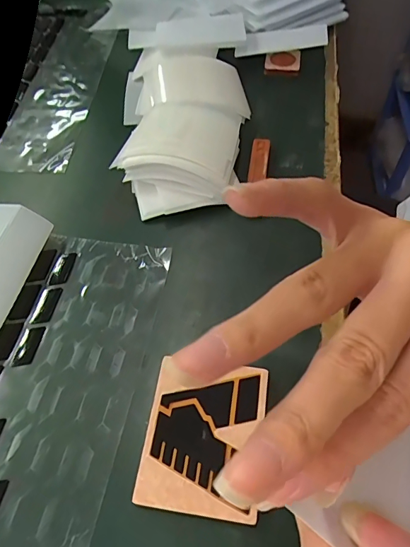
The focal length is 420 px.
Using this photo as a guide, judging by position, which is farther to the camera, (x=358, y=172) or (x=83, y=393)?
(x=358, y=172)

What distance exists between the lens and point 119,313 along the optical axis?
9.52 inches

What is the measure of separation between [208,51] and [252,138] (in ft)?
0.33

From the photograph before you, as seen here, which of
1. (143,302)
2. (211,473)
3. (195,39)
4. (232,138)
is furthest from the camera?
(195,39)

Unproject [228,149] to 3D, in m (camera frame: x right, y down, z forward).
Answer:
(0.016, -0.084, 0.287)

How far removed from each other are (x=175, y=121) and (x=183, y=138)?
1.9 centimetres

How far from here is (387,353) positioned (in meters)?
0.12

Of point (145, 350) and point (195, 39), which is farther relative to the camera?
point (195, 39)

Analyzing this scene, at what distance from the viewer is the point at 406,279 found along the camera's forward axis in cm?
12.5

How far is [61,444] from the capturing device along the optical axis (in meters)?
0.21

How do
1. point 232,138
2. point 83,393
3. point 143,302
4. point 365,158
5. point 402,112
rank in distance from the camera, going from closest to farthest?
point 83,393 → point 143,302 → point 232,138 → point 402,112 → point 365,158

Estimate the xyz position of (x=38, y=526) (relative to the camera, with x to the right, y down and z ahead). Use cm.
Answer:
(-7.3, 11.1, 18.6)

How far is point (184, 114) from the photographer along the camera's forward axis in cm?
30.2

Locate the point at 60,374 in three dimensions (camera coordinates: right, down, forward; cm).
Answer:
(-7.7, 5.3, 22.4)

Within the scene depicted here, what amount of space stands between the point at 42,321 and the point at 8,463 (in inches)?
2.94

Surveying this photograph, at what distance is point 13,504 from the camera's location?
192mm

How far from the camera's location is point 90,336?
0.23m

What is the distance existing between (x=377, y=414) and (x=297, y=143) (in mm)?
238

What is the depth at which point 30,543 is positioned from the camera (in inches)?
7.20

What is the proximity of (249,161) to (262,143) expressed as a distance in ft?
0.06

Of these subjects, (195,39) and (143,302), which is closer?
(143,302)

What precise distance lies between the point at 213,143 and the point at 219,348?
0.689ft

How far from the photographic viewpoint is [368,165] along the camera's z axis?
4.354 feet
